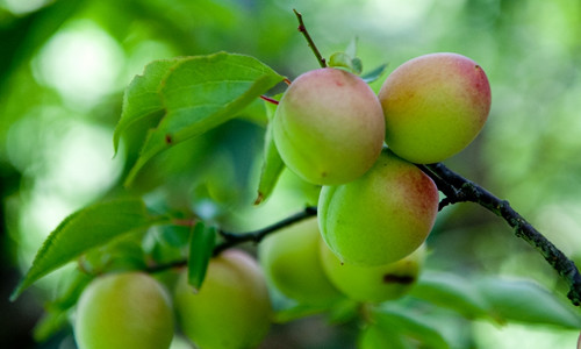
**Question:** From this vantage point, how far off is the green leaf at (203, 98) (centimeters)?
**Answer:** Roughly 30.8 centimetres.

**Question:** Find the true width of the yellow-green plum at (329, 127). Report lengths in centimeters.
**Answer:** Roughly 3.7 centimetres.

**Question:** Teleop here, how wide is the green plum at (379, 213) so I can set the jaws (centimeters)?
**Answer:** Roughly 4.1 centimetres.

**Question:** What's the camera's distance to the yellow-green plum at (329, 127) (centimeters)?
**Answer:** Roughly 29.4 centimetres.

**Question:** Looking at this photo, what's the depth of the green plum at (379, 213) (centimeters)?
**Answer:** Roughly 31.2 centimetres.

